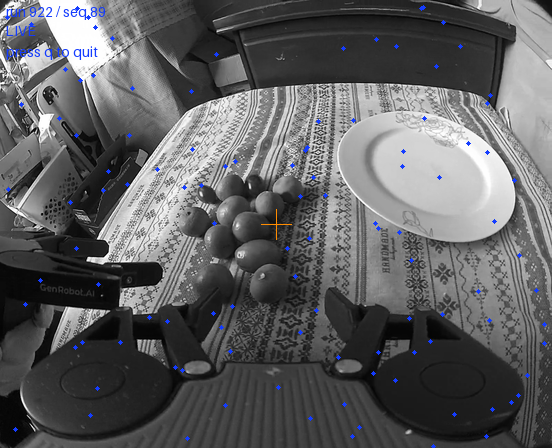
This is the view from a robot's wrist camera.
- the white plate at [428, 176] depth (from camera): 227 mm
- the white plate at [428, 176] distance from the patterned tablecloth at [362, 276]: 135 mm
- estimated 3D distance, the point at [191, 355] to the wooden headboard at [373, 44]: 437 mm
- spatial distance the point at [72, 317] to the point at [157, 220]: 163 mm
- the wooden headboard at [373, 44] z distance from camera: 296 mm
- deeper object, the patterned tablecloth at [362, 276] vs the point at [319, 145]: The point at [319, 145]
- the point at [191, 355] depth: 61 mm
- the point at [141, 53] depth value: 426 mm
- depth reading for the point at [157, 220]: 288 mm
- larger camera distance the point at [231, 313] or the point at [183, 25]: The point at [183, 25]
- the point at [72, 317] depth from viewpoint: 221 mm
